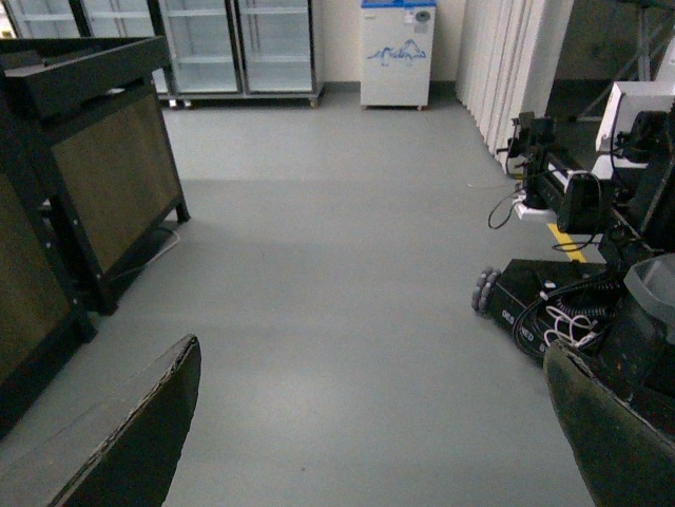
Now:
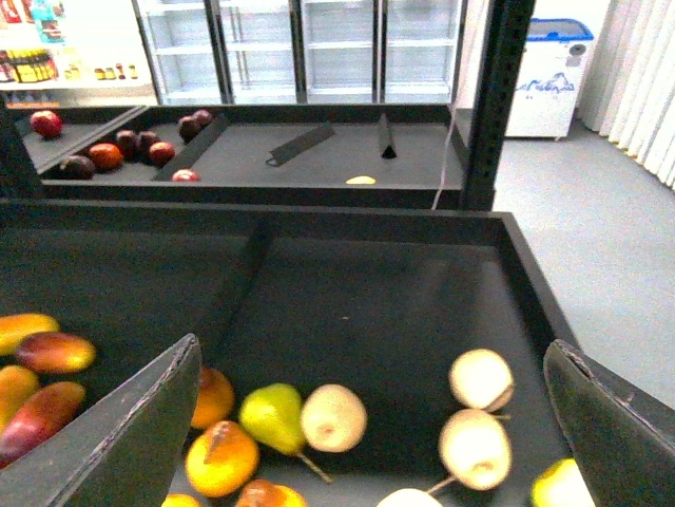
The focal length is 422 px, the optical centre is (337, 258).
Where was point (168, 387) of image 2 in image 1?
on the gripper
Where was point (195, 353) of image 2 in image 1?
on the gripper
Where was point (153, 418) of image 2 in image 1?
on the gripper
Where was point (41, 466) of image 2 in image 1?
on the gripper
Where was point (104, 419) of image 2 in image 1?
on the gripper
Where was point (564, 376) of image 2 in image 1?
on the gripper
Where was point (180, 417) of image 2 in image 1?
on the gripper
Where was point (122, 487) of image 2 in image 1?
on the gripper
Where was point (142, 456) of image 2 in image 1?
on the gripper
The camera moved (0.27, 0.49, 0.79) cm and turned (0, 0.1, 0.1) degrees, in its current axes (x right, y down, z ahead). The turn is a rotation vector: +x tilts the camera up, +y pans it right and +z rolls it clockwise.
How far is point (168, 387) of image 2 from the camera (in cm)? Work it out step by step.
Same point in image 1: it moves with the camera, so can't triangulate
Depth ≈ 8.2 cm
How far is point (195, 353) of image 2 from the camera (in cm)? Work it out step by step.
Same point in image 1: it moves with the camera, so can't triangulate
Depth ≈ 9.6 cm
